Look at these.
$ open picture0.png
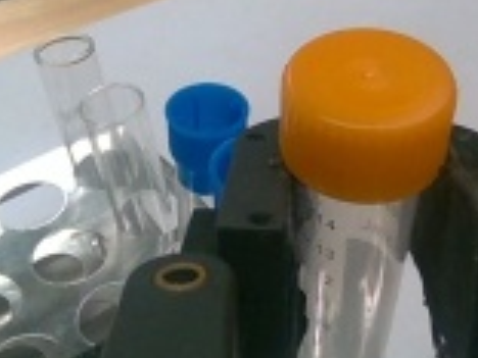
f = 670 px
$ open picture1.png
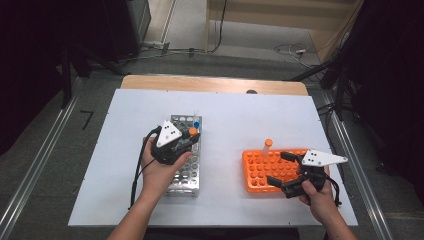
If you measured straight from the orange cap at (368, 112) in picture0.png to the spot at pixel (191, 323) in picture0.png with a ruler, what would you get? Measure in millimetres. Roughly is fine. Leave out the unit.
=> 32
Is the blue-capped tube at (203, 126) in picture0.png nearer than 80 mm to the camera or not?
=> No.
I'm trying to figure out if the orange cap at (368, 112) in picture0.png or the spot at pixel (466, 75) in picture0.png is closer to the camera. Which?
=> orange cap at (368, 112) in picture0.png
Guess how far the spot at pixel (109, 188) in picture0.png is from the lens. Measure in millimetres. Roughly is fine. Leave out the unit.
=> 186
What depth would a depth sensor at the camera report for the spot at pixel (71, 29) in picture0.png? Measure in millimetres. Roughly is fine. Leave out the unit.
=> 430
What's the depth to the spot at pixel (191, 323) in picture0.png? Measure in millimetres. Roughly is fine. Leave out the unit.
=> 66
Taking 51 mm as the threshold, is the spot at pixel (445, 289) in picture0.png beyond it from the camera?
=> Yes.
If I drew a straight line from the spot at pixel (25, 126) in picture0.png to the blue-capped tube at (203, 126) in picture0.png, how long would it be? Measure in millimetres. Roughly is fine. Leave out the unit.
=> 226
